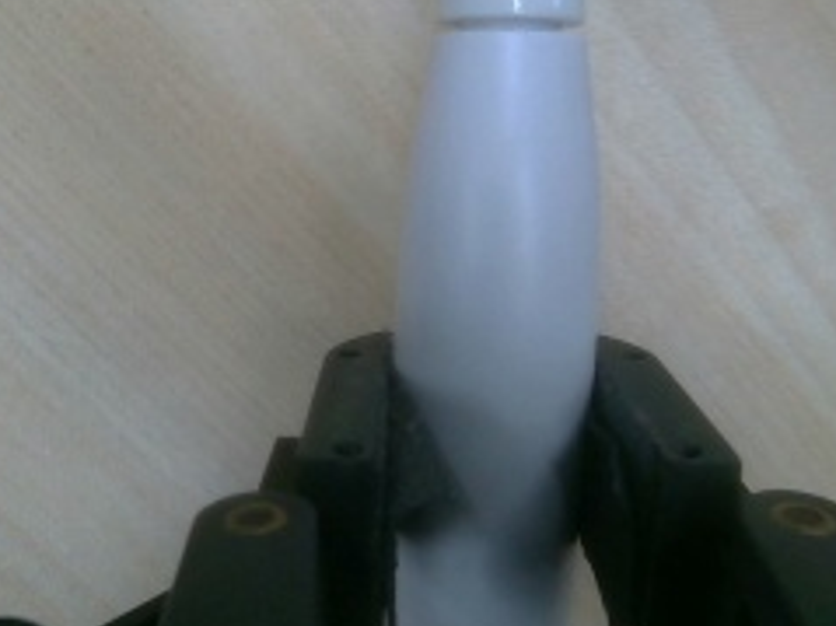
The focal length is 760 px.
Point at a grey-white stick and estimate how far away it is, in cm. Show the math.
Location: (494, 274)
Edge pixels: (396, 339), (595, 346)
Apparent size = √((595 - 396)² + (346 - 339)²) = 199 px
Real size ≈ 2.3 cm
Depth = focal length × real size / apparent size = 760 × 2.3 / 199 = 8.8 cm
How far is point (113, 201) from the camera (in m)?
0.119
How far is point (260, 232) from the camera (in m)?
0.121
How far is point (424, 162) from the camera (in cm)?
8.4
